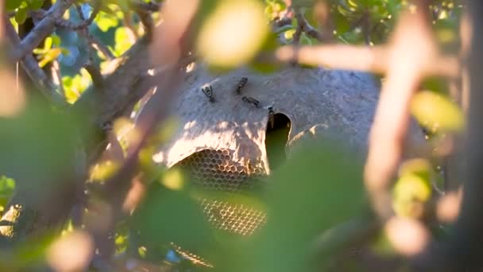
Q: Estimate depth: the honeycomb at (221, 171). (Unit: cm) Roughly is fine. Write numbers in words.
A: Eighty centimetres
